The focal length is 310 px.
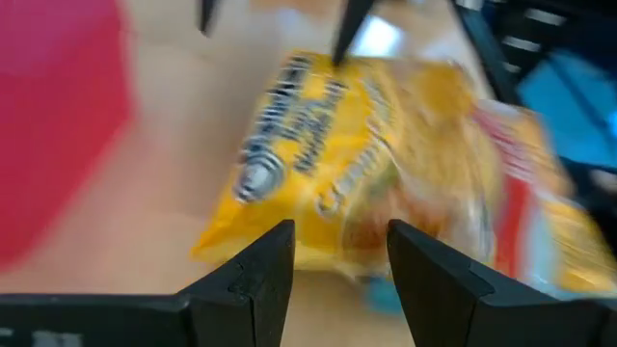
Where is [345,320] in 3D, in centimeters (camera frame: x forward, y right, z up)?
(14.0, 1.5, -6.5)

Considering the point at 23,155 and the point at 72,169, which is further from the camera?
the point at 72,169

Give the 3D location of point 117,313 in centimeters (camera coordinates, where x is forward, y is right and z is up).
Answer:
(3.5, -2.2, -1.6)

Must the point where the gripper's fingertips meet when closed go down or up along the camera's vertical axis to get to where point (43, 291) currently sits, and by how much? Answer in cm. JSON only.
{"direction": "down", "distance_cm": 2.7}

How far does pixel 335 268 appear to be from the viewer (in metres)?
0.129

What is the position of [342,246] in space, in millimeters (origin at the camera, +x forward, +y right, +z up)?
(126, 13, -28)

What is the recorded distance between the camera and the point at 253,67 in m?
0.232

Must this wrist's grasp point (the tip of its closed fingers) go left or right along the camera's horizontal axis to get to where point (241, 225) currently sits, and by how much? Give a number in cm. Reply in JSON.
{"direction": "left", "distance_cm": 3.9}

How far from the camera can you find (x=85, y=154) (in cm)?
15.1

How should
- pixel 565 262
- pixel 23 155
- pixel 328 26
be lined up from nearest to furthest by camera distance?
pixel 23 155 < pixel 565 262 < pixel 328 26

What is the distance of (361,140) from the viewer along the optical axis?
5.43 inches

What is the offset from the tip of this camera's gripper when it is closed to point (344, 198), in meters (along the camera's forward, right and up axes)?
(0.015, 0.003, 0.011)

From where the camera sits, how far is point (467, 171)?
14.2 centimetres

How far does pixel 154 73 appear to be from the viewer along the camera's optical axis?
209mm

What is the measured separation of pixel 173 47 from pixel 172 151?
0.330 feet

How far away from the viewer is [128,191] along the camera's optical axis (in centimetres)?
15.6

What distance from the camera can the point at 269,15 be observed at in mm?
282

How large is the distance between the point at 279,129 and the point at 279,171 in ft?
0.075

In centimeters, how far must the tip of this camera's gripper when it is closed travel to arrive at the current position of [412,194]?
4.1

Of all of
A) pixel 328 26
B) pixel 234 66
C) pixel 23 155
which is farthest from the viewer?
pixel 328 26

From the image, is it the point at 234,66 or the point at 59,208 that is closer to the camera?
the point at 59,208

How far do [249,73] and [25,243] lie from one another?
0.161 m

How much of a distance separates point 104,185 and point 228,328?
0.142 metres

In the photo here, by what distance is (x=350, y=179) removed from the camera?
0.128 meters

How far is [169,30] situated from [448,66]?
20.6 cm

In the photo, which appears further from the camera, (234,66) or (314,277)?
(234,66)

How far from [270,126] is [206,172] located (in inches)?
2.03
